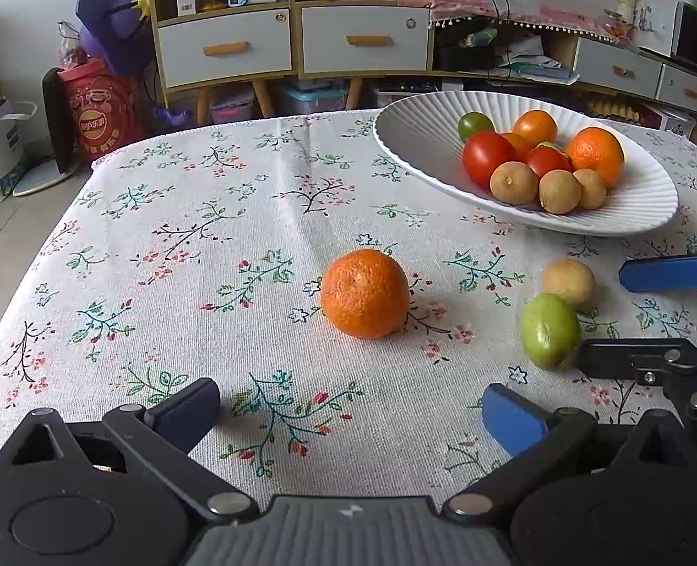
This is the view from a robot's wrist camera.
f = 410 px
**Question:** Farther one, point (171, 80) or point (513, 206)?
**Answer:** point (171, 80)

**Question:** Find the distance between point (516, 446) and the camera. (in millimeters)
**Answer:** 107

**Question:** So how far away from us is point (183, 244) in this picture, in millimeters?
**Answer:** 224

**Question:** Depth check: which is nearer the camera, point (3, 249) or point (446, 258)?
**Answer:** point (446, 258)

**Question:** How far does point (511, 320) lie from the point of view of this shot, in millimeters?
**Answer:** 180

